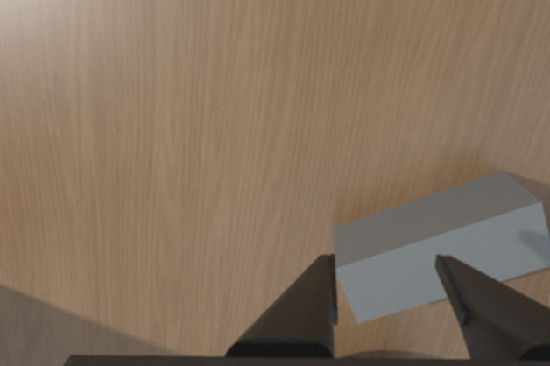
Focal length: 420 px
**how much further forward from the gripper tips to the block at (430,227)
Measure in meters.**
approximately 0.081 m

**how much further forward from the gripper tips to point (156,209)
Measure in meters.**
approximately 0.118 m

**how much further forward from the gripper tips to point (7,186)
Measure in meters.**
approximately 0.120 m

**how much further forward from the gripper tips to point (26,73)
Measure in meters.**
approximately 0.123 m

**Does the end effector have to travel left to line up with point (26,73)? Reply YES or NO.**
YES

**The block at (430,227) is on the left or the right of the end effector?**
right

